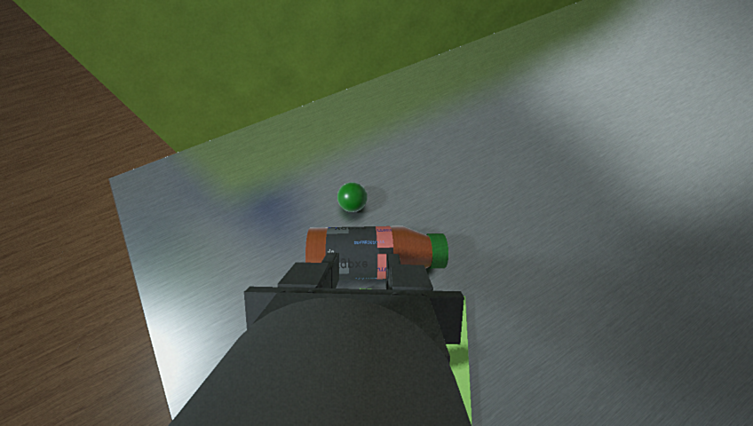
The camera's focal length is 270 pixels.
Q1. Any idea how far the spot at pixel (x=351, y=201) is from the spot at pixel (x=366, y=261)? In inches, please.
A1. 2.4 inches

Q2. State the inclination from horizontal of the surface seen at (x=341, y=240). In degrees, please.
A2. 13°

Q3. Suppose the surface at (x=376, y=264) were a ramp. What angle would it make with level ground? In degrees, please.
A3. 40°

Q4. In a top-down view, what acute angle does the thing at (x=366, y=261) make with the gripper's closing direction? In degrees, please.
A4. 4°

